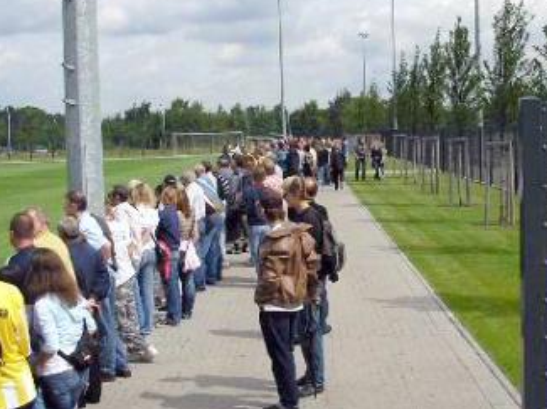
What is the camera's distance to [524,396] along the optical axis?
19.7ft

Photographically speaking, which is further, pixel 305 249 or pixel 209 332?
pixel 209 332

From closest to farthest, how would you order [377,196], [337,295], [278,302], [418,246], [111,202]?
[278,302] → [111,202] → [337,295] → [418,246] → [377,196]

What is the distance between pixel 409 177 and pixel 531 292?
45537mm

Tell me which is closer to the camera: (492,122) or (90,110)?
(90,110)

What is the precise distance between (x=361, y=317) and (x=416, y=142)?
3642cm

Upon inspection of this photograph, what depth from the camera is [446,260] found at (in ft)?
62.8

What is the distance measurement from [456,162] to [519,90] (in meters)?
9.22

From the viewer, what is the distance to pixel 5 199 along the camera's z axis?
41.1m

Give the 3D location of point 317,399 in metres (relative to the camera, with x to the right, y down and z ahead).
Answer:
(0.36, 1.61, 9.45)

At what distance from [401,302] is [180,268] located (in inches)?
118

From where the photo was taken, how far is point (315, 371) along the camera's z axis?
9579 millimetres

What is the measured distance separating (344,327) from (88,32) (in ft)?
15.6

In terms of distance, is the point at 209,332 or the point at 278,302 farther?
the point at 209,332

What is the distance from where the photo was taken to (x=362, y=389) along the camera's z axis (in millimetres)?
9745

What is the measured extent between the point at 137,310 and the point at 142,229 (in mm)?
822

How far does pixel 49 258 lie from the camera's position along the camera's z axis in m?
6.55

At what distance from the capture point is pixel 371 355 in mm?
11209

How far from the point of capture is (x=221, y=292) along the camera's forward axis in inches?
647

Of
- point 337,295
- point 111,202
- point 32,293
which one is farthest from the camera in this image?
point 337,295

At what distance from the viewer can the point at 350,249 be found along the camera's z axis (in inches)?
833

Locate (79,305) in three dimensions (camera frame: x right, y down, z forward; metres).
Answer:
(-1.16, 0.61, 6.93)

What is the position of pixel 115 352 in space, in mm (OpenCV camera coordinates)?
(-1428, 1338, 10401)
